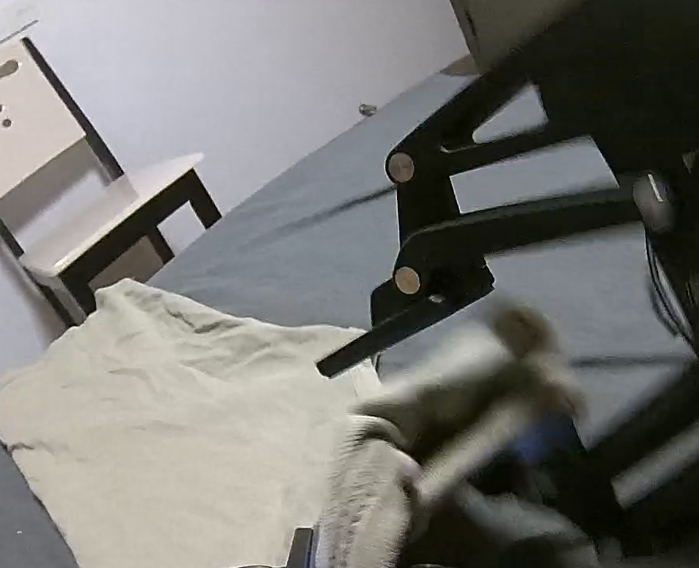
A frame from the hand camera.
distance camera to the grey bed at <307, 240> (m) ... 0.556
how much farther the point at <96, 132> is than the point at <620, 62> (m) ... 1.362
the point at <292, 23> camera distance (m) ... 1.921
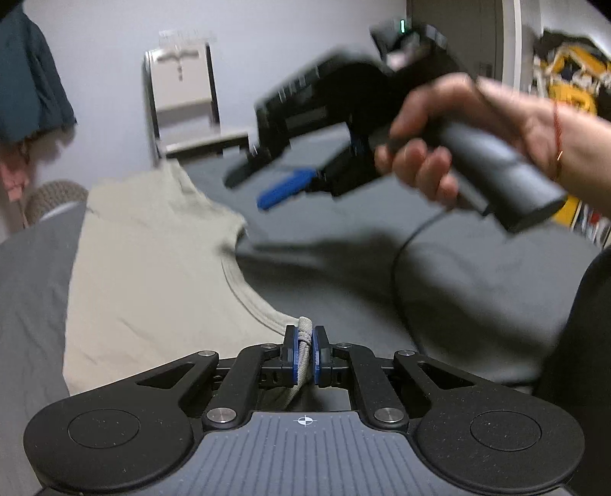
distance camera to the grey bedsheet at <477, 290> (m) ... 0.274
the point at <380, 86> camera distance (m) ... 0.155
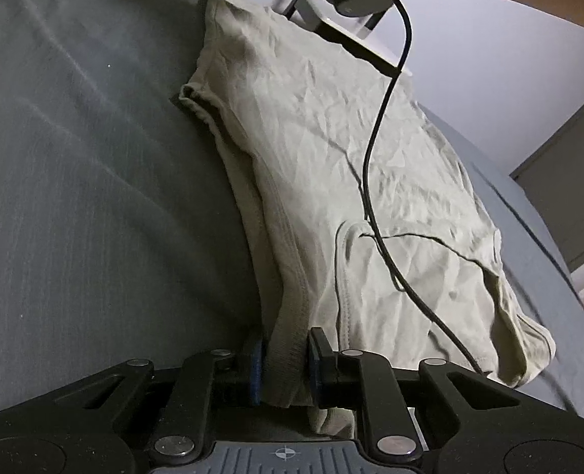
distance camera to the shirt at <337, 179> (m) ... 0.267
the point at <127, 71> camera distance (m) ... 0.217
